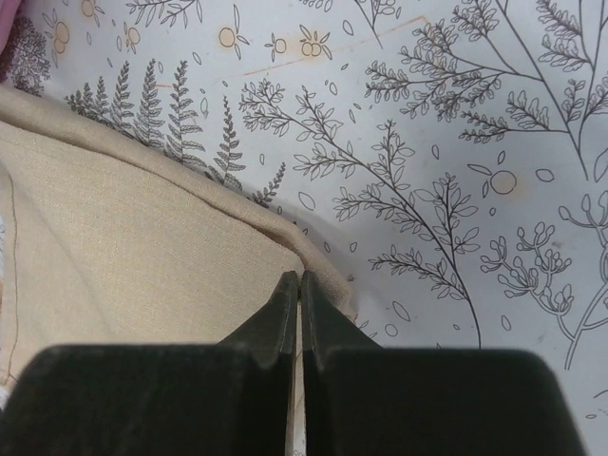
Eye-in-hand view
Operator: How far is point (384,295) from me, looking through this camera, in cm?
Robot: 17.2
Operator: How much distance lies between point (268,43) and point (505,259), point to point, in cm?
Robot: 13.6
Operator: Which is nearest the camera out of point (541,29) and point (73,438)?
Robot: point (73,438)
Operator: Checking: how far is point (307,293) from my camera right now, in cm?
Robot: 11.6
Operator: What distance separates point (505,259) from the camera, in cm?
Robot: 14.9
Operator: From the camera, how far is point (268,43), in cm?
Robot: 16.3
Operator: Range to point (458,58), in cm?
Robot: 13.7
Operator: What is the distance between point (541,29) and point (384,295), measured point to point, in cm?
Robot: 11.7
